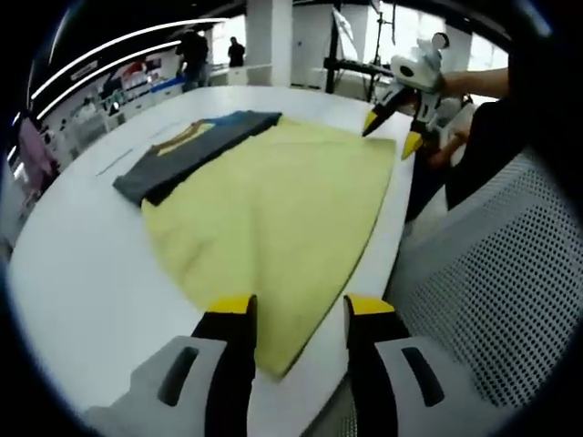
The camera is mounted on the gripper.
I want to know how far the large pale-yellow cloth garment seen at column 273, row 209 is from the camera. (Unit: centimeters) 19.6 cm from the camera.
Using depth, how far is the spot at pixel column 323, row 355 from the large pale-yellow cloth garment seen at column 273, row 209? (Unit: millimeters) approx 142 mm
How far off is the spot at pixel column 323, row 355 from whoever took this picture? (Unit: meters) 0.108 m, roughly.
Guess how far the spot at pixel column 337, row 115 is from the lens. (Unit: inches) The camera is 16.6 in from the spot at pixel column 337, row 115.
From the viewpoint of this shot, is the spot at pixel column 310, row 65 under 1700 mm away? No.
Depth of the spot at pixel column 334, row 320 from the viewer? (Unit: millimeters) I'd say 127 mm.
